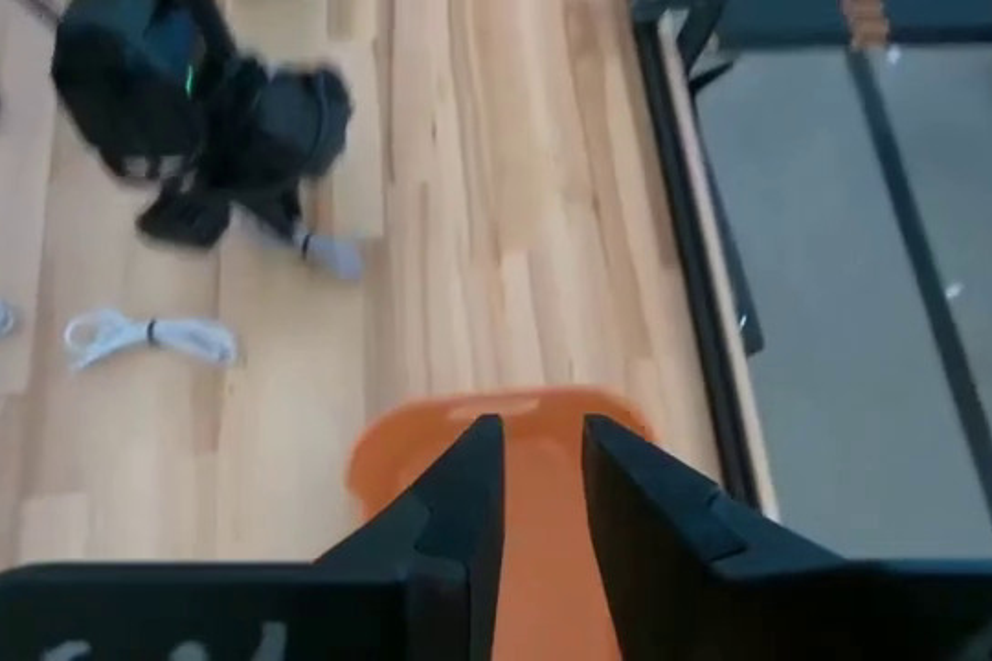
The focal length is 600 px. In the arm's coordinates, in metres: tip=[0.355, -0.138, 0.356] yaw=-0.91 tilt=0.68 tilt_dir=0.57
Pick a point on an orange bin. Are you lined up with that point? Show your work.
Orange bin: at (553, 606)
Where the gripper would land if lowered vertically: (465, 510)
Gap right in the image: about 0.066 m
Gap up in the image: about -0.068 m
Image right, in the arm's axes = (cos(yaw), sin(yaw)) = (cos(-0.91), sin(-0.91)) = (0.614, -0.790)
Image up, in the arm's axes = (-sin(yaw), cos(yaw)) = (0.790, 0.614)
Move = gap right * image right + gap up * image up = 0.066 * (0.614, -0.790) + (-0.068) * (0.790, 0.614) = (-0.013, -0.094) m
Target = tip + move = (0.355, -0.138) + (-0.013, -0.094) = (0.342, -0.232) m
Length of the move = sqrt((-0.013)^2 + (-0.094)^2) = 0.095 m
Lined up (within 0.02 m)? 0.095 >= 0.02, so no
